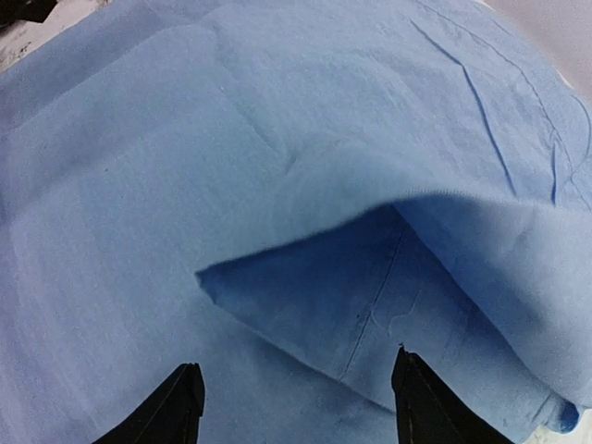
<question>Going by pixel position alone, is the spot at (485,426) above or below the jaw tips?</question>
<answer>below</answer>
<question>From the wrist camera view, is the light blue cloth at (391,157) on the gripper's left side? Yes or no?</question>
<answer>no</answer>
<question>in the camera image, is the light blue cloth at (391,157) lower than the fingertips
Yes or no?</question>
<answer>no</answer>
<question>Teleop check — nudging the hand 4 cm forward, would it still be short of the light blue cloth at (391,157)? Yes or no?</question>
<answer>yes</answer>
